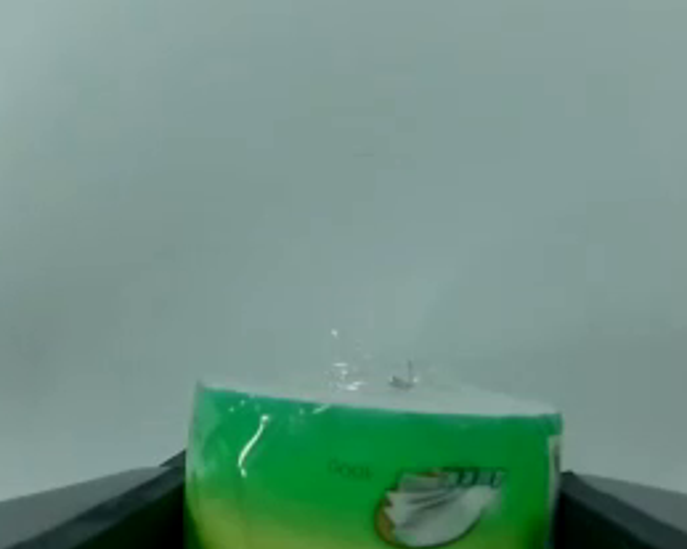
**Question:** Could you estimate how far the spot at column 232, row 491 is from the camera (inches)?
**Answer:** Roughly 2.4 in.

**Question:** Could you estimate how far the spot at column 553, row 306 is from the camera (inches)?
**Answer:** Roughly 6.1 in.

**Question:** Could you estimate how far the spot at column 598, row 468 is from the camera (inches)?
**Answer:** Roughly 5.8 in.

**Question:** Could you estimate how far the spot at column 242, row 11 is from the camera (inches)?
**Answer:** Roughly 7.4 in.

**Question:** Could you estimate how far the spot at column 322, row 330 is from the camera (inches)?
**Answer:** Roughly 6.8 in.

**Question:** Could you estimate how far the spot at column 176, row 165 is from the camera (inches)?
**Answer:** Roughly 7.5 in.

